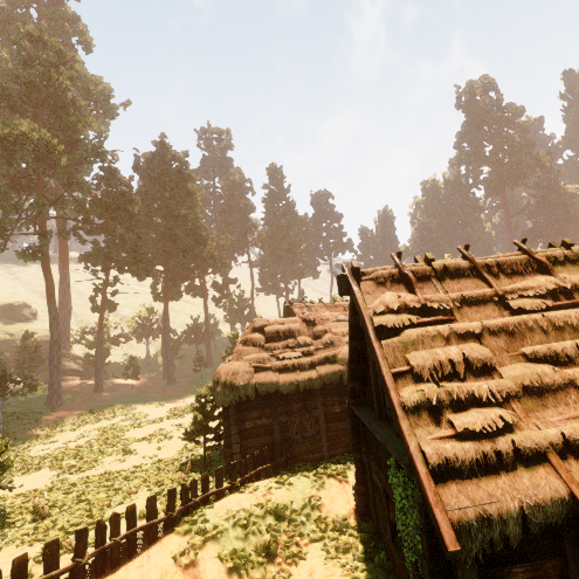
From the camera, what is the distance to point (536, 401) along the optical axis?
6494 mm

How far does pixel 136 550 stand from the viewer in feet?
33.9

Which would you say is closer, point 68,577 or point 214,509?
point 68,577

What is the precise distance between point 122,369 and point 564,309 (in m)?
60.7

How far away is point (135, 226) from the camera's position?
145 feet

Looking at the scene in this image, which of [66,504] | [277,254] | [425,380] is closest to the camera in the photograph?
[425,380]

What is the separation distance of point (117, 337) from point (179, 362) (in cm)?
972

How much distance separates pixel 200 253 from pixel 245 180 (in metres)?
24.7

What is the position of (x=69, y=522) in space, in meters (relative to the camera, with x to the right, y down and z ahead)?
(-6.80, 7.27, 12.58)

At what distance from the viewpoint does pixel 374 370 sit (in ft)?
34.9

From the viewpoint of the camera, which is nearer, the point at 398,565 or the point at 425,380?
the point at 425,380

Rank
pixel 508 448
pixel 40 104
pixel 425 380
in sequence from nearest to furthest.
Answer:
pixel 508 448, pixel 425 380, pixel 40 104

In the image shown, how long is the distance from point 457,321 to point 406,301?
1.23 meters

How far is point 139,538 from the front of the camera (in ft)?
35.9

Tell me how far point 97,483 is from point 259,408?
7.15m

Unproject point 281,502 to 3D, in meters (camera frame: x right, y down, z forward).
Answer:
(-0.22, 7.03, 12.63)

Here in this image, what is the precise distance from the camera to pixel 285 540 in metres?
11.2

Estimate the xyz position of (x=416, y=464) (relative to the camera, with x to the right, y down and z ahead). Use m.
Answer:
(2.02, 2.75, 5.79)

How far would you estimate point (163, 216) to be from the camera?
4832 centimetres

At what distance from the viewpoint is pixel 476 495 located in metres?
5.37

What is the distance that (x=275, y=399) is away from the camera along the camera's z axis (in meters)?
16.4

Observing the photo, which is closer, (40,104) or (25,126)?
(25,126)

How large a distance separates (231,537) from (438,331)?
834 centimetres
